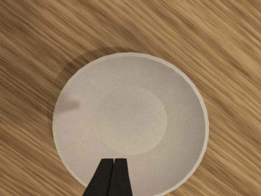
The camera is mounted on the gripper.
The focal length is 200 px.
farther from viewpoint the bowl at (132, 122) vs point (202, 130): the bowl at (132, 122)
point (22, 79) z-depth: 0.204 metres
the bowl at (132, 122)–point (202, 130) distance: 0.068 metres
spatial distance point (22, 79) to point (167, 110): 0.149 metres
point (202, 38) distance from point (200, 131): 0.085 metres
